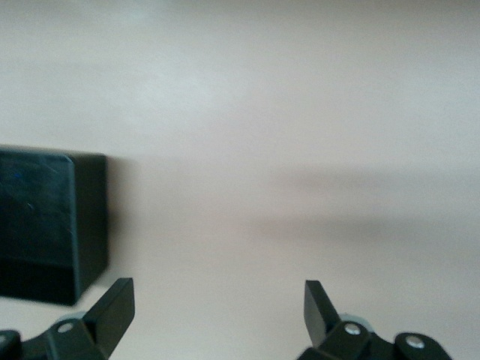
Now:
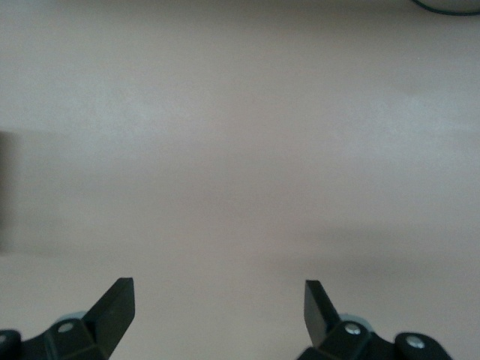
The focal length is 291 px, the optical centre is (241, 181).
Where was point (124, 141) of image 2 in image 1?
[262, 168]
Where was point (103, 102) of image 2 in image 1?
[237, 121]
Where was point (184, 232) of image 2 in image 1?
[334, 273]
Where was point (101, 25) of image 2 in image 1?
[232, 25]
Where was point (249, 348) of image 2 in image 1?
out of view
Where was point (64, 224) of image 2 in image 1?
[194, 262]
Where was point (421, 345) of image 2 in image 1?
on the gripper
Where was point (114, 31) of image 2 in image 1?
[248, 32]
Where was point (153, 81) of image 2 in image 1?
[298, 92]
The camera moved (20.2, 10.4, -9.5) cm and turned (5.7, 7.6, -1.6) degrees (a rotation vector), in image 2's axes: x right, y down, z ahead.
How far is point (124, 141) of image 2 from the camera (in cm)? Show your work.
Same point in image 1: (262, 168)
Lens distortion: small
Corrected for the turn = (262, 168) rotated by (-5.7, -7.6, 1.6) degrees = (223, 197)
Disparity in x = 223 - 124 = 99 px
Pixels from centre = 223 - 241 = -18 px
Depth = (focal length * move right - pixels from centre * move ahead) / disparity = (291 * 20.2 - (-18) * (-9.5)) / 99 = (5878.2 - 171) / 99 = 5707.2 / 99 = 57.6 cm
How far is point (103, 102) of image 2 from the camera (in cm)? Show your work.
Same point in image 1: (237, 121)
Lens distortion: small
Corrected for the turn = (237, 121) rotated by (-5.7, -7.6, 1.6) degrees = (200, 150)
Disparity in x = 200 - 103 = 97 px
Pixels from centre = 200 - 241 = -41 px
Depth = (focal length * move right - pixels from centre * move ahead) / disparity = (291 * 20.2 - (-41) * (-9.5)) / 97 = (5878.2 - 389.5) / 97 = 5488.7 / 97 = 56.6 cm
